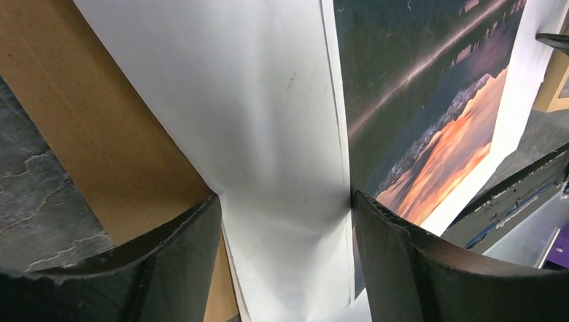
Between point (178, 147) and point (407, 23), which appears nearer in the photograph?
point (178, 147)

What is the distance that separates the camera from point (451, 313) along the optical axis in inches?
2.34

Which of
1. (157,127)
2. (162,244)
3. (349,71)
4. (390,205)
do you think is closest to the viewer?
(162,244)

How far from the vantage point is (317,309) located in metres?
0.242

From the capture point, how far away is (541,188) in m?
0.518

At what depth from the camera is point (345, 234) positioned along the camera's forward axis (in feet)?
0.694

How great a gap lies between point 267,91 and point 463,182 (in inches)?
10.55

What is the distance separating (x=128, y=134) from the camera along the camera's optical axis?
0.116 m

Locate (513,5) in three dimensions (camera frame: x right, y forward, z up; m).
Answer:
(0.163, 0.219, 0.110)

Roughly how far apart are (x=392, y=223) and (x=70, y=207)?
0.384 feet

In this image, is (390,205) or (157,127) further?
(390,205)

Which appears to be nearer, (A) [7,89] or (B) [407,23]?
(A) [7,89]

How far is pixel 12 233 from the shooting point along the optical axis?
0.112m

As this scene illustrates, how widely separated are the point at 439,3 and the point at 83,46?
0.173 m

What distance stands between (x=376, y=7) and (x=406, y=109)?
0.072 metres

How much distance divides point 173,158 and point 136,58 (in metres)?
0.041

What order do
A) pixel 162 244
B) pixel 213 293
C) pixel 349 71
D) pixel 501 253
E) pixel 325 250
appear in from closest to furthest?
pixel 162 244 → pixel 349 71 → pixel 213 293 → pixel 325 250 → pixel 501 253

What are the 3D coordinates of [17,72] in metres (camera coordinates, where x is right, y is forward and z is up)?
(-0.077, 0.092, 0.025)

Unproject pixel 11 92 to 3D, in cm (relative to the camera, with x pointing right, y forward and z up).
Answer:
(-8.2, 9.6, 2.1)

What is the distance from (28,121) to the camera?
0.331 ft

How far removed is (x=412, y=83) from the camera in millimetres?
191

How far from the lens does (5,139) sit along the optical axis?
3.93 inches

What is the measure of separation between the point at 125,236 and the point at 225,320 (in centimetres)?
9.6
